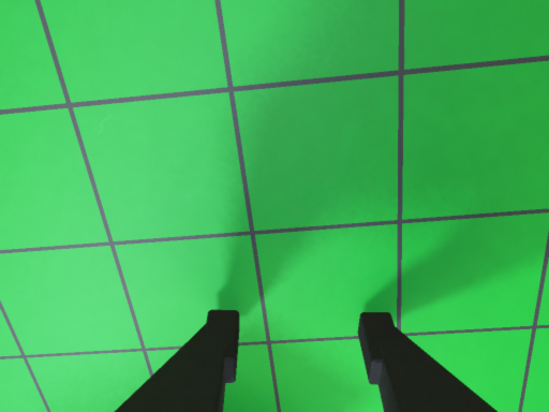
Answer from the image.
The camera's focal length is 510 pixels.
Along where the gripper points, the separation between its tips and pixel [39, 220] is 0.2 inches.
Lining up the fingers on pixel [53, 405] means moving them 3.0 inches left and 1.5 inches down.
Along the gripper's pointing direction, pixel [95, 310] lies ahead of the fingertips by 0.2 inches.
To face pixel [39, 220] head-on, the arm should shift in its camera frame up.
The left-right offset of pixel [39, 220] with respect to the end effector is 2.6 inches left.
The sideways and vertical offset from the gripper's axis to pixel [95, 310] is 2.2 inches left and 0.0 inches up.
